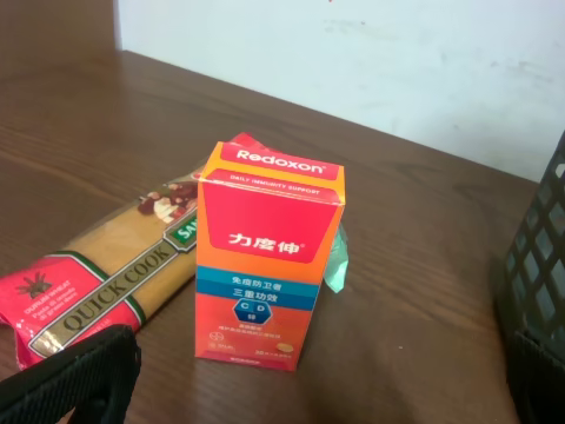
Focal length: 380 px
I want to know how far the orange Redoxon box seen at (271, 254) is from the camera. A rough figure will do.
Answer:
Approx. 8 in.
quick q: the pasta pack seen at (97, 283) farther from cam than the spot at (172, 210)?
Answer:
No.
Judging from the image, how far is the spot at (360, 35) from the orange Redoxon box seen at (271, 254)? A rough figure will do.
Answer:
Approx. 18 in.
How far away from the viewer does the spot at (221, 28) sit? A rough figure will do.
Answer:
Approx. 25 in.
